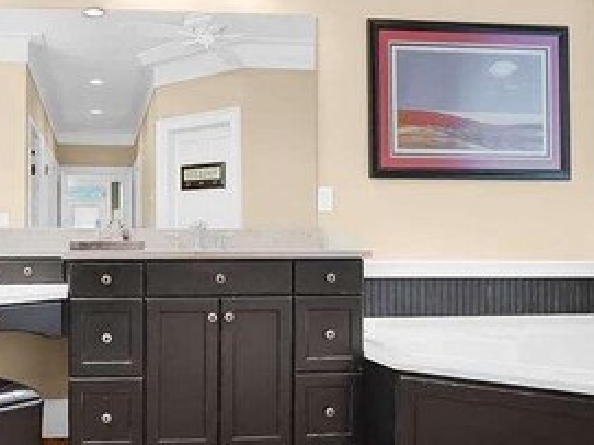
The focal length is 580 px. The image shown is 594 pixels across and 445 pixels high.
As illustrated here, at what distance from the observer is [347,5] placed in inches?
125

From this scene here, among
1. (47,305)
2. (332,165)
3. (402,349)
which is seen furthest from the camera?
(332,165)

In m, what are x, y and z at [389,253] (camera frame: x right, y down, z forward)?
(0.42, 0.16, 3.16)

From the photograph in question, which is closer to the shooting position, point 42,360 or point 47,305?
point 47,305

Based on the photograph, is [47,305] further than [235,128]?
No

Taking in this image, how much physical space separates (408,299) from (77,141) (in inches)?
71.9

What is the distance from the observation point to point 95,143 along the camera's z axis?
9.02ft

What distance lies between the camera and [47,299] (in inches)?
84.6

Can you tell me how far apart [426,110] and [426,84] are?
0.13m

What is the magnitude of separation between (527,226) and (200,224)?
5.57 ft

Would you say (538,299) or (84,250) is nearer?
(84,250)

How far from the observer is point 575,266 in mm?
3415

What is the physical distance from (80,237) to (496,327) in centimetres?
205

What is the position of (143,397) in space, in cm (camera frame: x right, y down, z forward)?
(-64, 73, 232)

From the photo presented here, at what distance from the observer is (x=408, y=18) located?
10.7 feet

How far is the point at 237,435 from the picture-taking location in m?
2.45

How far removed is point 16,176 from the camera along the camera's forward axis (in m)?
2.54

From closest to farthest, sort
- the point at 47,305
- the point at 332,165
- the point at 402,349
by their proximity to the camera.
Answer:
1. the point at 47,305
2. the point at 402,349
3. the point at 332,165

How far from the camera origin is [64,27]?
2.70 metres

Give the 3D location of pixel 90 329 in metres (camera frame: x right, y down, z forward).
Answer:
(-0.85, 0.44, 2.26)

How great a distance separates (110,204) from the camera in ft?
9.02

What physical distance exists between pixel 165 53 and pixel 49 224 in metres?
1.02

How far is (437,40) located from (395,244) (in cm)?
105
